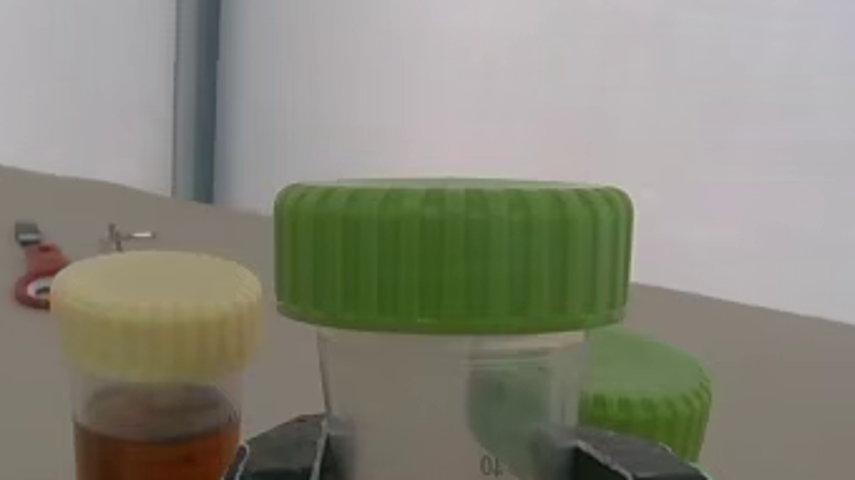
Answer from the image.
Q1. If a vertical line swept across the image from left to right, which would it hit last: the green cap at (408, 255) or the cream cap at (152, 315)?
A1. the green cap

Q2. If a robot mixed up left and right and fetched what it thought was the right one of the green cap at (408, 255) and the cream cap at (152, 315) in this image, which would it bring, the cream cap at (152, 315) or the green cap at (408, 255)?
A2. the cream cap

